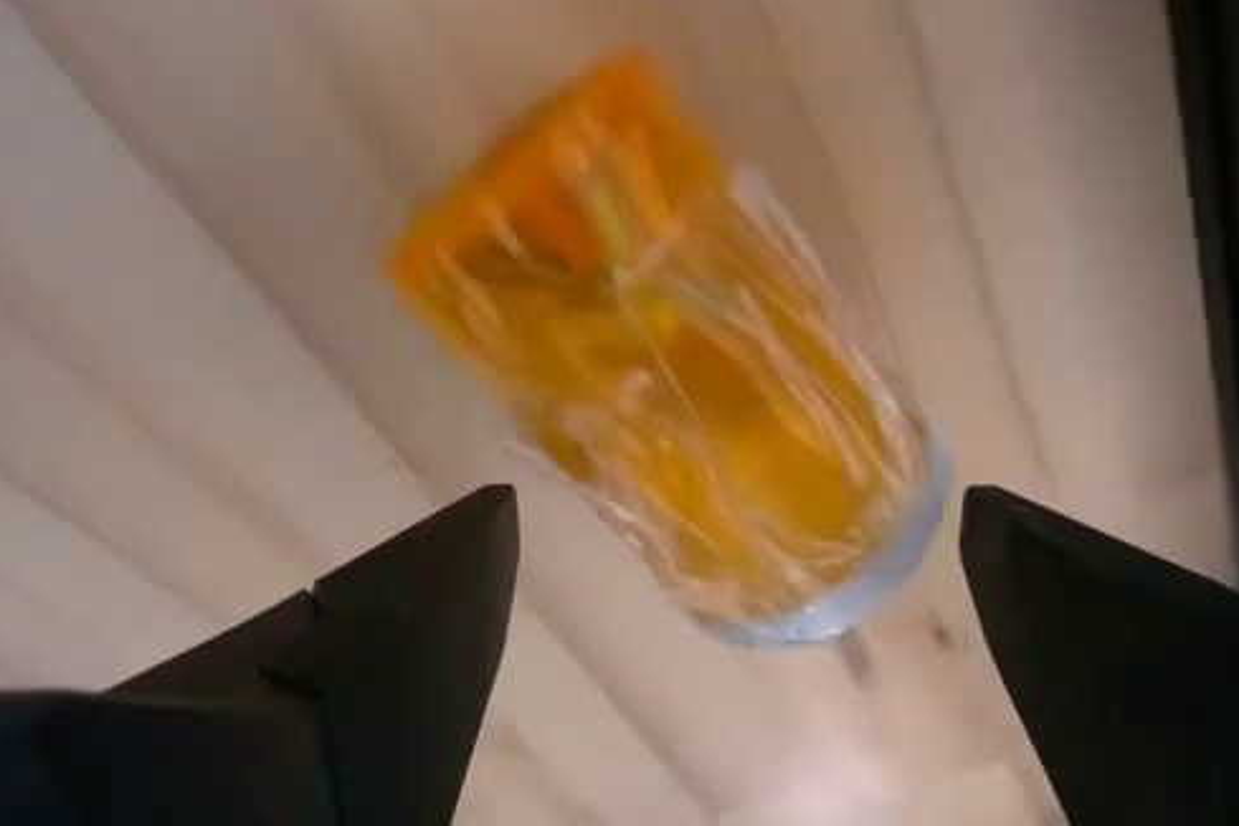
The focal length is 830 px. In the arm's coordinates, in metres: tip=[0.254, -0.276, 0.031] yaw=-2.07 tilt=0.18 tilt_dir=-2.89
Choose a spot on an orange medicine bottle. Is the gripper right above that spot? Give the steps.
Orange medicine bottle: at (677, 429)
Spot straight below the gripper: (731, 463)
Error right in the picture: about -0.007 m
Error up in the picture: about 0.005 m
Picture right, in the arm's axes = (cos(yaw), sin(yaw)) = (cos(-2.07), sin(-2.07)) = (-0.479, -0.878)
Picture up, in the arm's axes = (-sin(yaw), cos(yaw)) = (0.878, -0.479)
Move = error right * picture right + error up * picture up = -0.007 * (-0.479, -0.878) + 0.005 * (0.878, -0.479) = (0.008, 0.004) m
Goal = tip + move = (0.254, -0.276) + (0.008, 0.004) = (0.262, -0.272) m
Length of the move = sqrt(0.008^2 + 0.004^2) = 0.009 m
Lined up (within 0.02 m)? 0.009 < 0.02, so yes
